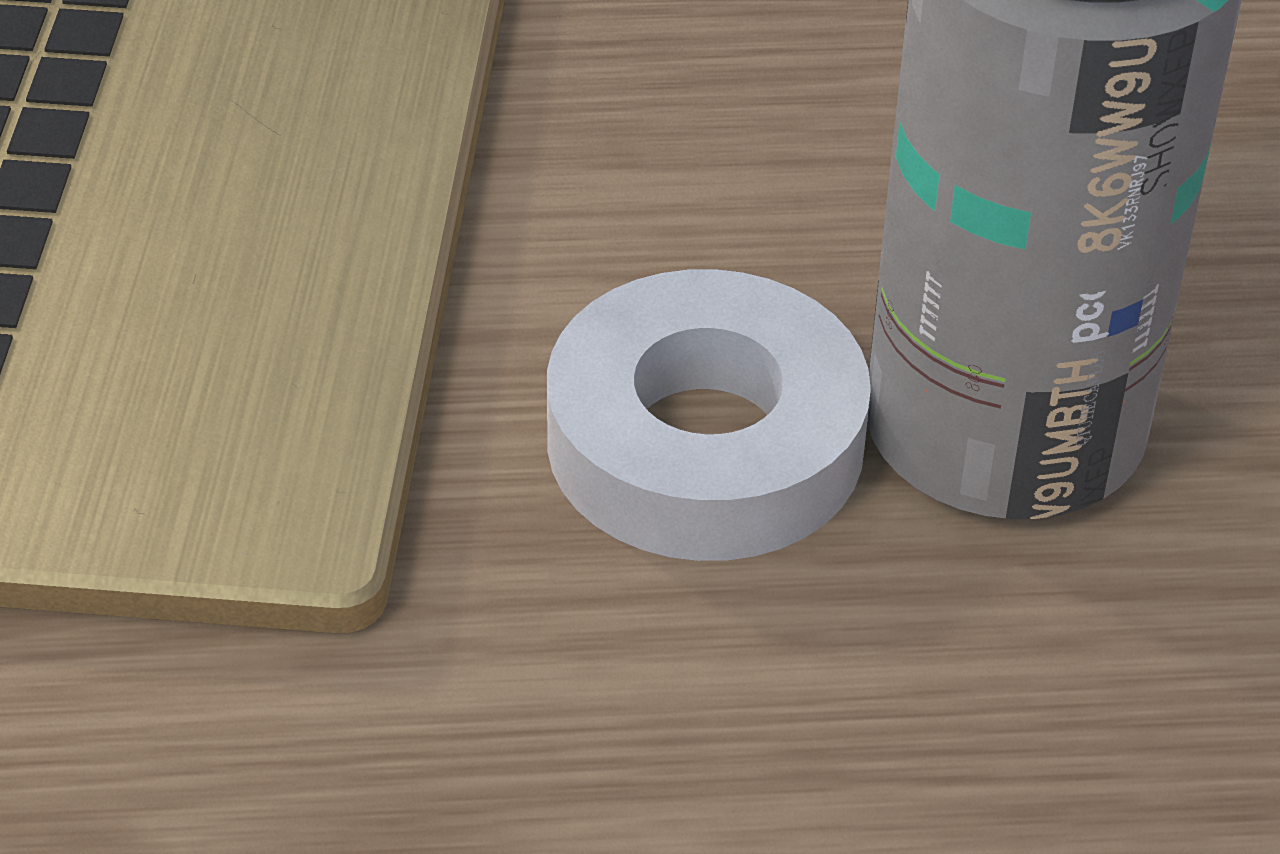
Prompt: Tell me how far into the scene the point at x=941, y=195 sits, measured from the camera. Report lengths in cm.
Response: around 55cm

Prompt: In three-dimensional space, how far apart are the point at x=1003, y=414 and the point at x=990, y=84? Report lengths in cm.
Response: around 8cm

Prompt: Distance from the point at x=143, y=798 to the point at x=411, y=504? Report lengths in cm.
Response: around 9cm

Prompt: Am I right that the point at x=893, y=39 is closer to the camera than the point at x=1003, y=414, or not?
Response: no

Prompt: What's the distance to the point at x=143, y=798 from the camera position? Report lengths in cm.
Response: around 55cm

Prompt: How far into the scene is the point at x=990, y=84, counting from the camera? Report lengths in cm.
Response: around 52cm

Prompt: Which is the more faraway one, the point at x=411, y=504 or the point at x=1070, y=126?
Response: the point at x=411, y=504

